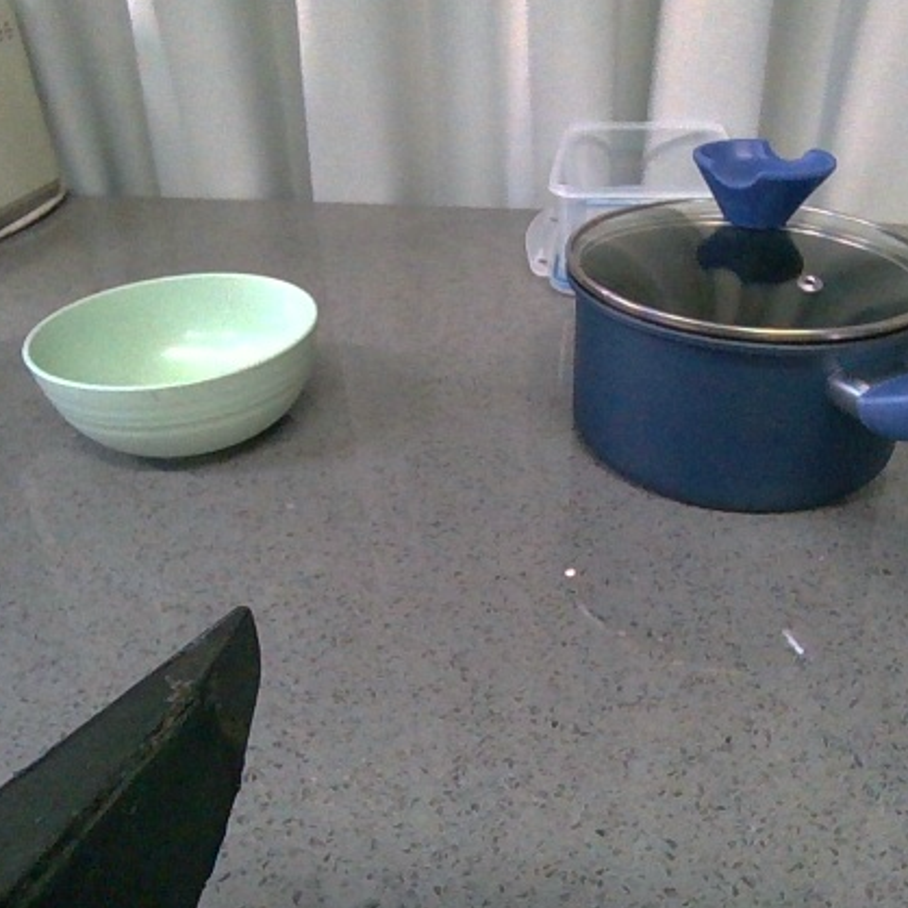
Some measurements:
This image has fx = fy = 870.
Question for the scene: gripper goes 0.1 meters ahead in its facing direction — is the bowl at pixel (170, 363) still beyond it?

Yep

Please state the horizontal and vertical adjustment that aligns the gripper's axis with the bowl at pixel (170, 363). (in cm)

To center the bowl at pixel (170, 363) on the tool axis, the gripper moves 20.0 centimeters to the left and 12.7 centimeters down.

